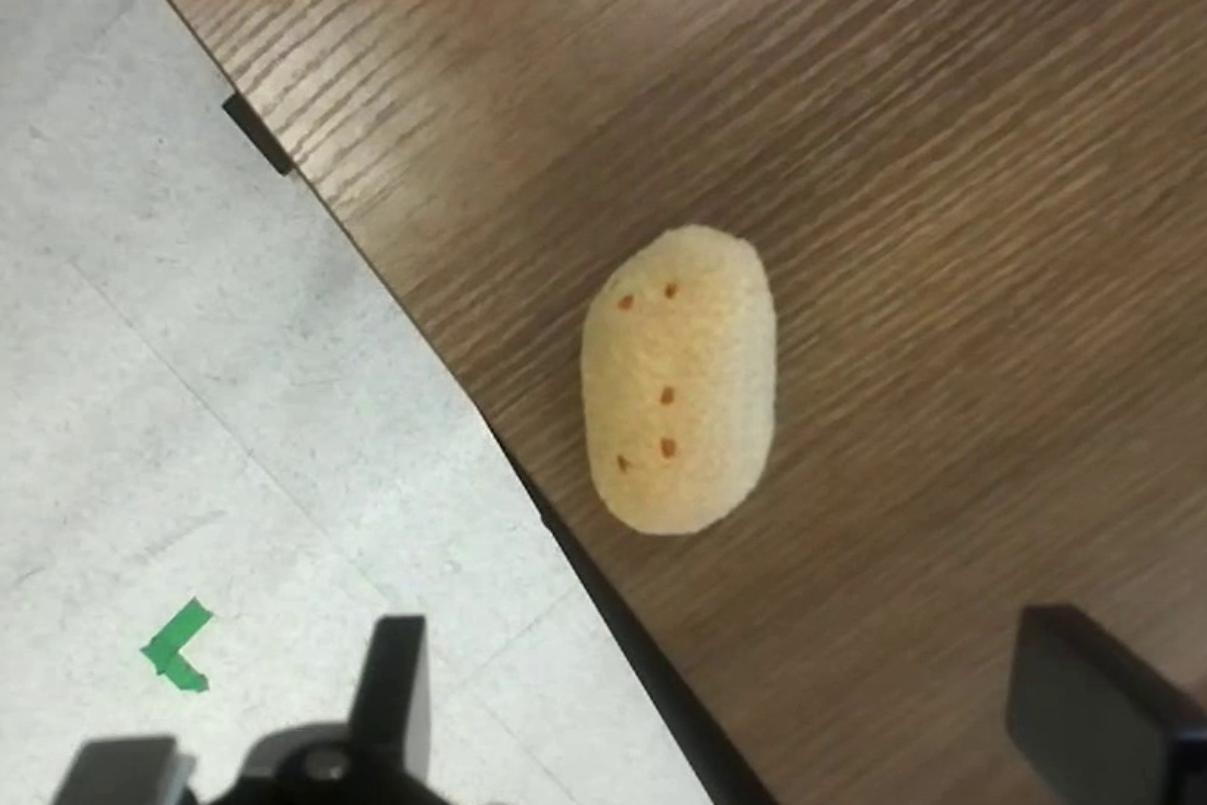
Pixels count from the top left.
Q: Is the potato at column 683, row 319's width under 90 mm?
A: yes
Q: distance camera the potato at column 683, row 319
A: Around 20.2 cm.
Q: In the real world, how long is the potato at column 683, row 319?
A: I'd say 6.0 cm.
